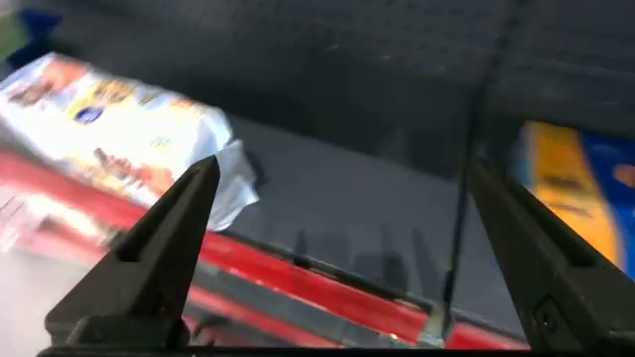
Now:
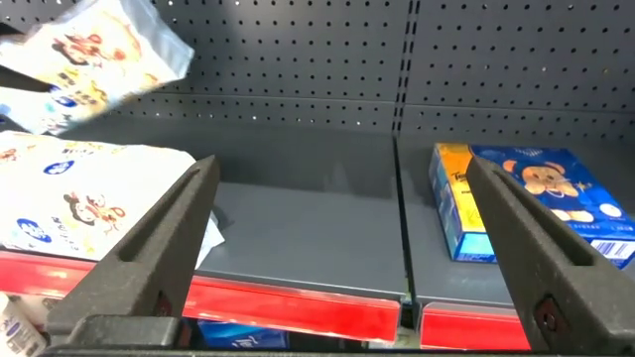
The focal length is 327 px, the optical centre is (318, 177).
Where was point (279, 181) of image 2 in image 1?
[328, 135]
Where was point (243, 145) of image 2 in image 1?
[297, 80]
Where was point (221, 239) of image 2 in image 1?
[256, 198]
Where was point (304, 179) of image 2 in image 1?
[356, 137]
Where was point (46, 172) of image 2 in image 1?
[77, 119]
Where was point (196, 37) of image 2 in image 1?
out of view
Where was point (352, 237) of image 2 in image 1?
[396, 223]
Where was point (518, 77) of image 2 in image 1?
out of view
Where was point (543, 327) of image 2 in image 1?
on the gripper
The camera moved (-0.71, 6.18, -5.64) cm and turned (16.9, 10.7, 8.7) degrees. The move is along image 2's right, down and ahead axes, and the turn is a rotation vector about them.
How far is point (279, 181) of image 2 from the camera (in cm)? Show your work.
In image 1: (328, 135)
Lens distortion: small
With the camera's turn undone = (328, 135) rotated by (-16.9, -10.7, -8.7) degrees = (267, 236)
Parallax in y = 236 − 181 = 55 px
Pixels from centre = 236 − 177 = 59 px
Depth = (focal length × move down − pixels from centre × move ahead) ÷ parallax = (327 × 6.18 − 59 × (-5.64)) ÷ 55 = (2020.86 − (-332.76)) ÷ 55 = 2353.62 ÷ 55 = 42.8 cm
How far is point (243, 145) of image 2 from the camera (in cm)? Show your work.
In image 1: (297, 80)
Lens distortion: small
With the camera's turn undone = (297, 80) rotated by (-16.9, -10.7, -8.7) degrees = (229, 186)
Parallax in y = 186 − 145 = 41 px
Pixels from centre = 186 − 177 = 9 px
Depth = (focal length × move down − pixels from centre × move ahead) ÷ parallax = (327 × 6.18 − 9 × (-5.64)) ÷ 41 = (2020.86 − (-50.76)) ÷ 41 = 2071.62 ÷ 41 = 50.5 cm
